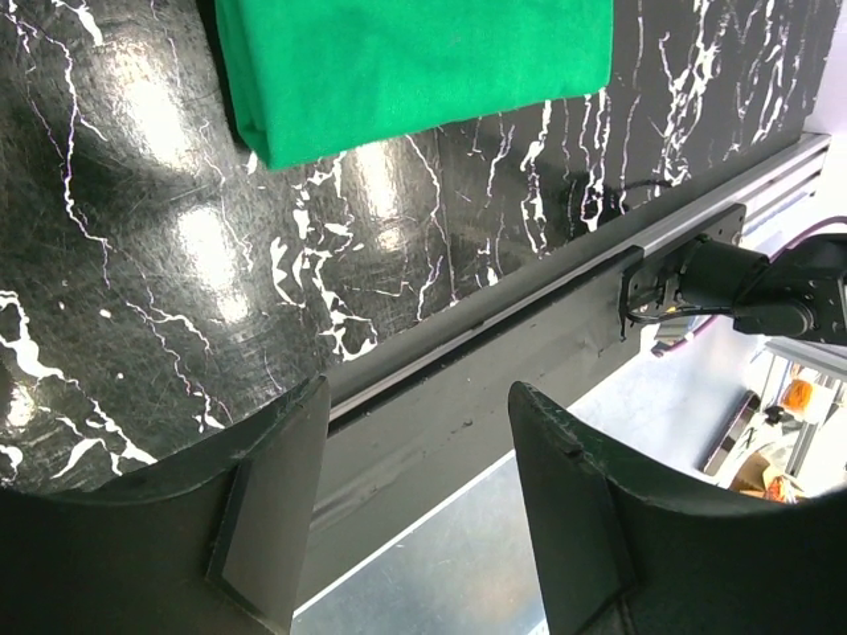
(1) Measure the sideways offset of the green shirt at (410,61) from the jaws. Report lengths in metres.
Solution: 0.005 metres to the left.
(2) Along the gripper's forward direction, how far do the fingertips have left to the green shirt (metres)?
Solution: About 0.147 metres.
